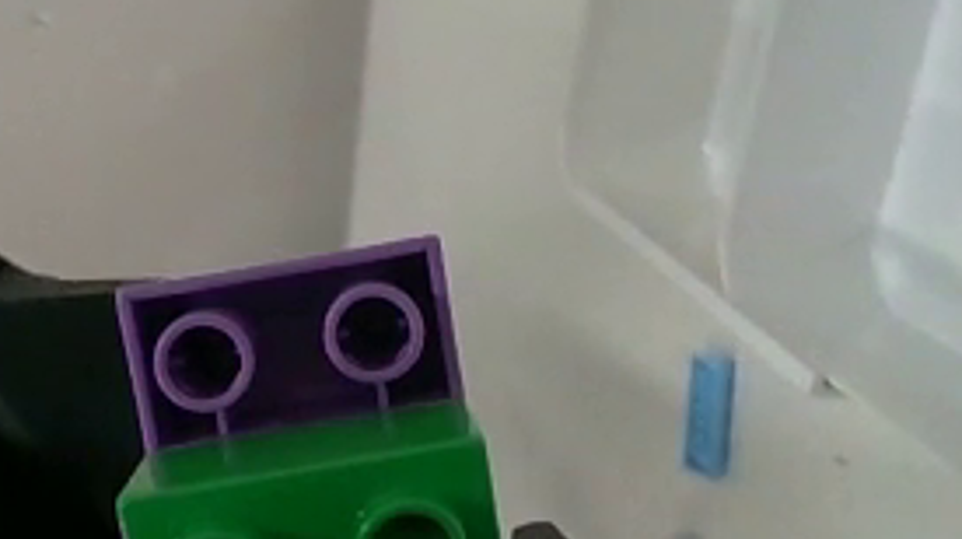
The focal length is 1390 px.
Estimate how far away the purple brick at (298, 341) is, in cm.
13.8
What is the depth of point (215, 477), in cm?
12.2
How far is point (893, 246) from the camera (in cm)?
28.4
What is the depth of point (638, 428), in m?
0.407
